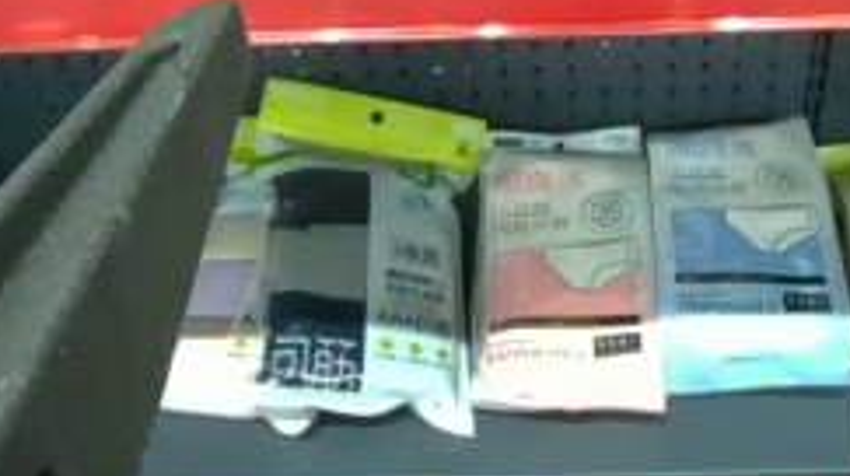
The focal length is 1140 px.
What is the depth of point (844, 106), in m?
0.856
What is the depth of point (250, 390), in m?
0.674
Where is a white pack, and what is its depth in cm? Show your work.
Pixel: (564, 285)
Edges: (480, 269), (652, 269)
Size in pixels = 652 - 480 = 172 px
Physical size ~ 11.3 cm
Distance from the camera = focal length * physical size / size in pixels = 1140 * 11.3 / 172 = 74.9 cm
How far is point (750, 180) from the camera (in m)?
0.797
